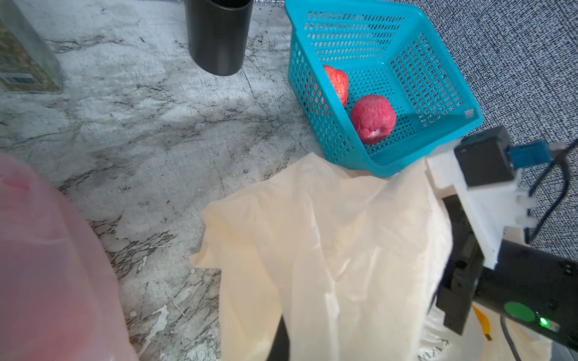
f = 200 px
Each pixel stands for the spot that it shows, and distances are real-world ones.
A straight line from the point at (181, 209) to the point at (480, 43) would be 62.6 cm long.
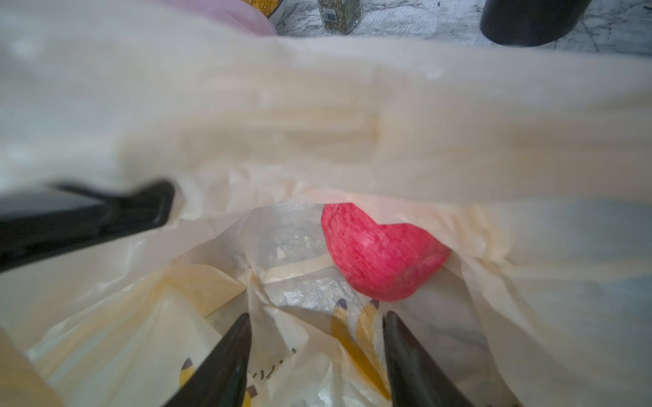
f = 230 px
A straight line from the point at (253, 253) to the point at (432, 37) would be 30.3 cm long.
